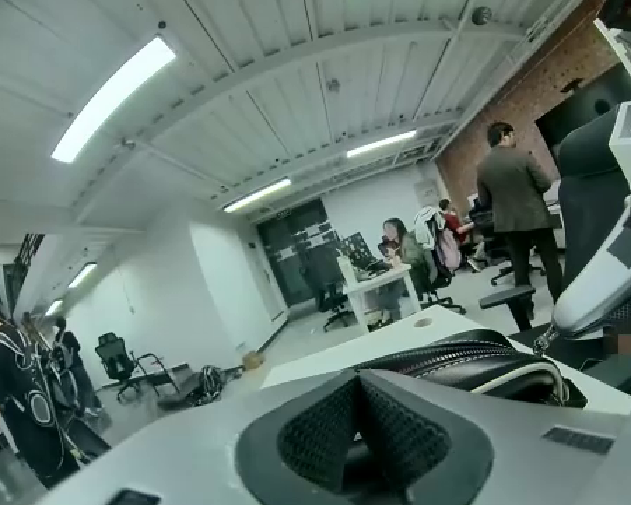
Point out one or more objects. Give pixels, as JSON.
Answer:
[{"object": "bag", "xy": [488, 363]}]

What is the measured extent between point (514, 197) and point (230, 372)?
3837 millimetres

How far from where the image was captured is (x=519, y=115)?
1752 millimetres

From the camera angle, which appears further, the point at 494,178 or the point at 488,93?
the point at 488,93

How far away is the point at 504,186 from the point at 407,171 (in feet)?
11.760

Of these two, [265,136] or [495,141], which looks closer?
[495,141]

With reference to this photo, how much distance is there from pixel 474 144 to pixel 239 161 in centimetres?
392.4

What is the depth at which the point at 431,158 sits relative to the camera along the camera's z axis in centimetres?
428.5

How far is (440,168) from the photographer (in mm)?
4261

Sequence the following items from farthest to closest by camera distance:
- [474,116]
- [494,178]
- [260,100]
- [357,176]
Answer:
[357,176] > [474,116] > [260,100] > [494,178]

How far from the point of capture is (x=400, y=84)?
7.296 ft

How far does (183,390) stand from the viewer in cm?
232.5

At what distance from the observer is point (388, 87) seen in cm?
225.3

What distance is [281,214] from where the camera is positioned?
4943 mm

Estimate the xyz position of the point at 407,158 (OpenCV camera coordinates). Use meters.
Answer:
(1.979, -2.130, 4.235)

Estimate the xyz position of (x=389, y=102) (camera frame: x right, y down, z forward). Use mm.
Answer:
(974, -2176, 2589)

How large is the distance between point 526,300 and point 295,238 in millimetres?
4300

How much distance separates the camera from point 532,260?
6.963ft
